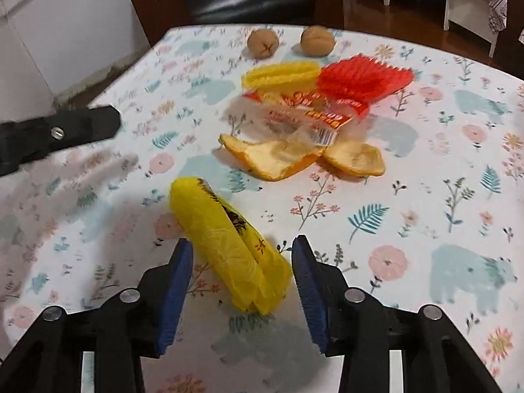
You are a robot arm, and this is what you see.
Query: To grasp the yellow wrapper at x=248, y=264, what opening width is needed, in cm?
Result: I'd put it at 3.0 centimeters.
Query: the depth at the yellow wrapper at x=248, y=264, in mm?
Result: Roughly 128 millimeters.
